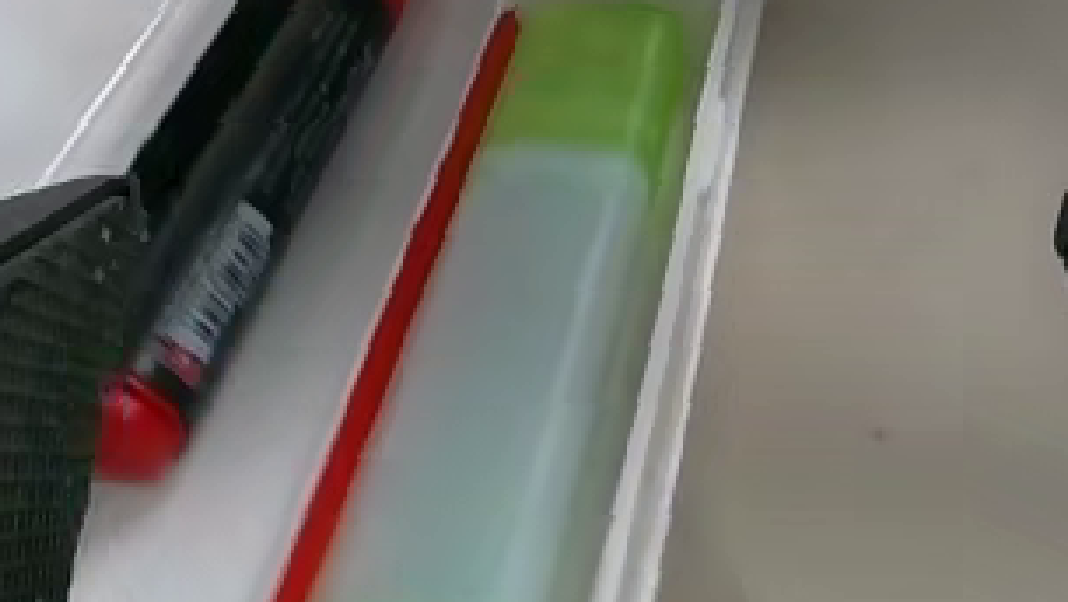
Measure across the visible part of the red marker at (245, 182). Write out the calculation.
True size ≈ 1.6 cm
Endpoints: (201, 160), (298, 209)
Size in pixels = √((298 - 201)² + (209 - 160)²) = 109 px
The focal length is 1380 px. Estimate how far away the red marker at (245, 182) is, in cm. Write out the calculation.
Depth = focal length × true size / size in pixels = 1380 × 1.6 / 109 = 20.3 cm
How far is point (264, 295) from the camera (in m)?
0.199
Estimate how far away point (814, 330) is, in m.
0.177
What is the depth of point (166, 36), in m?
0.225
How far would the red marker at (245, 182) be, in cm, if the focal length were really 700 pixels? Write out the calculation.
Depth = focal length × true size / size in pixels = 700 × 1.6 / 109 = 10.3 cm
